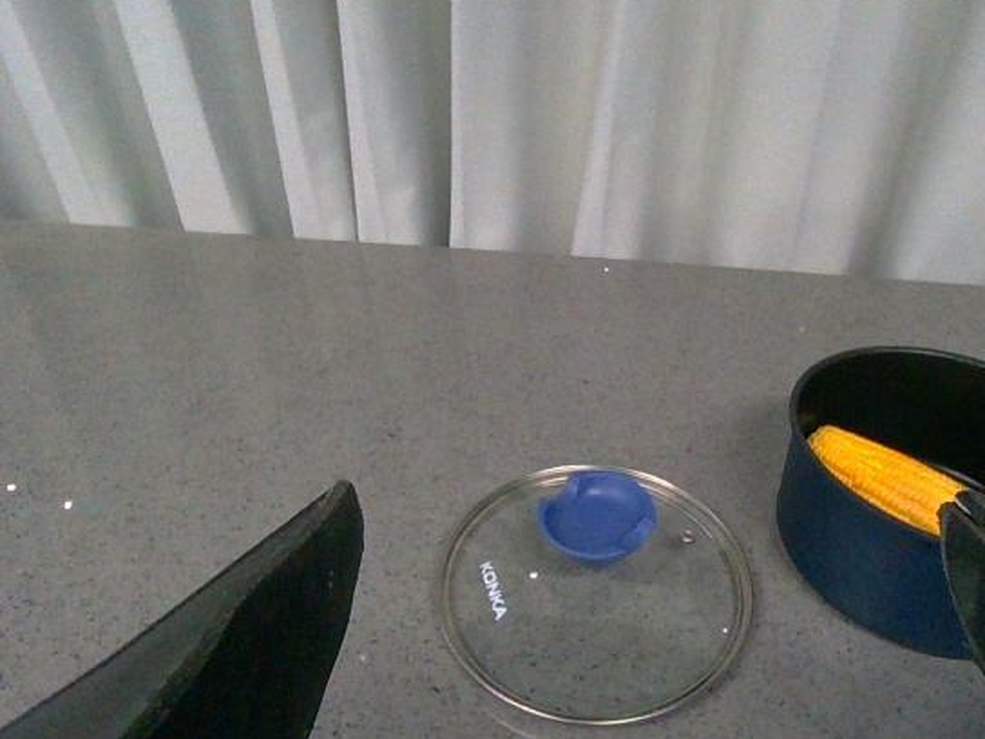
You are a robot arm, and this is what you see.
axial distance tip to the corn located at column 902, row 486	20.9cm
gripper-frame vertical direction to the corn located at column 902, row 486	down
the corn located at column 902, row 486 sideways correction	right: 15.8cm
